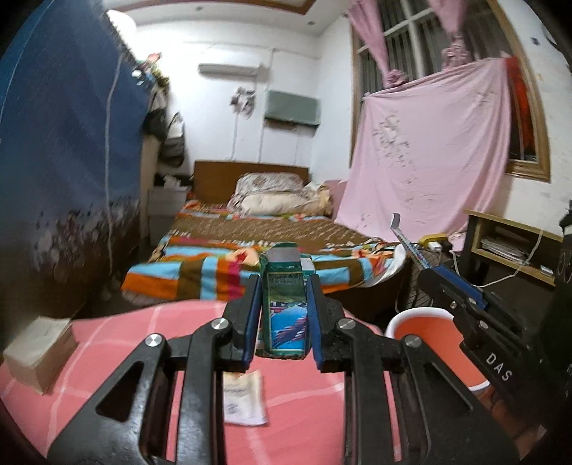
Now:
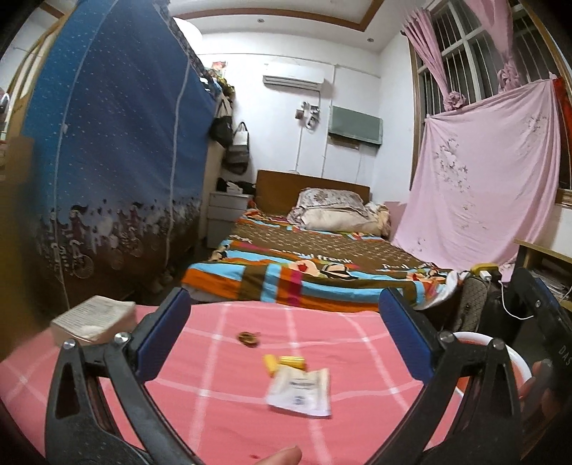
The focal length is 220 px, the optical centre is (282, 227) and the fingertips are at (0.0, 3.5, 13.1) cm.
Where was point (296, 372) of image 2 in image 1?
[227, 377]
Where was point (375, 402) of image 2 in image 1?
[319, 403]
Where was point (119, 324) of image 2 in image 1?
[57, 346]
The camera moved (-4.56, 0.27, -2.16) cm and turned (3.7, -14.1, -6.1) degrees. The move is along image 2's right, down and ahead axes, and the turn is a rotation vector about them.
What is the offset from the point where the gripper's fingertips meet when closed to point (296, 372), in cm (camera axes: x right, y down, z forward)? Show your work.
In image 1: (227, 377)
Lens distortion: too large to triangulate
Depth ≈ 20.8 cm
Right of the camera ≈ 1.6 cm
Down from the camera ≈ 16.2 cm
From the fingertips = (right, down, depth) - fingertips = (1.6, 16.2, 20.8) - (0.0, 3.5, 13.1) = (1.6, 12.7, 7.7) cm
Between the fingers? no
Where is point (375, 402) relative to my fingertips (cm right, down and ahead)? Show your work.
In image 1: (319, 403)
Lens distortion: too large to triangulate
Depth ≈ 16.5 cm
Right of the camera ≈ 10.1 cm
Down from the camera ≈ 18.9 cm
From the fingertips = (right, down, depth) - fingertips = (10.1, 18.9, 16.5) - (0.0, 3.5, 13.1) = (10.1, 15.4, 3.4) cm
Between the fingers? no
